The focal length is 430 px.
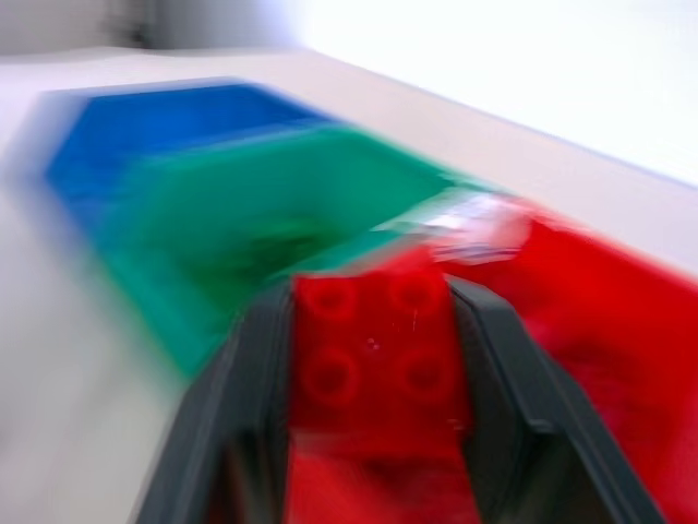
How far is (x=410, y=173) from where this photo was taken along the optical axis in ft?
0.867

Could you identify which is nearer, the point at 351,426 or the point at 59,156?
the point at 351,426

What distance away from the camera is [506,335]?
0.219ft

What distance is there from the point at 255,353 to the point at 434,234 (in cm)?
15.1

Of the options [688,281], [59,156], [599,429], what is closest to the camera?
[599,429]

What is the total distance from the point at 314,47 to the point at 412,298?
0.905 m

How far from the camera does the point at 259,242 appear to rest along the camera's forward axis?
10.50 inches

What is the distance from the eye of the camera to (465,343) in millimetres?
73

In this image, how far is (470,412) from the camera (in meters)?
0.070

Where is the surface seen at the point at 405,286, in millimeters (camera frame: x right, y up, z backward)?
(12, -5, -82)

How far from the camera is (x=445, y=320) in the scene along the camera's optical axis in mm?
78

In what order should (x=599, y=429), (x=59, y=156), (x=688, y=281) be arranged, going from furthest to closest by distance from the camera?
(x=59, y=156) → (x=688, y=281) → (x=599, y=429)

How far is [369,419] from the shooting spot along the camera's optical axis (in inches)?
2.87

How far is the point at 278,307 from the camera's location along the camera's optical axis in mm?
75

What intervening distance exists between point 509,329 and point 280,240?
0.212 meters

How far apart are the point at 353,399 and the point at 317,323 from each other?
0.015 meters

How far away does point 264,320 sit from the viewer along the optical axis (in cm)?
7.1

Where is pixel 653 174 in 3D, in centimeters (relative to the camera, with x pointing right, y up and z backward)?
(38.6, 10.8, -52.9)

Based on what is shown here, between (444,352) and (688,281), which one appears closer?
(444,352)

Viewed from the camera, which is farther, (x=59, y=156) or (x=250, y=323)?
(x=59, y=156)

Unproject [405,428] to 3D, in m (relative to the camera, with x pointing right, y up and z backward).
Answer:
(0.010, -0.028, -0.072)
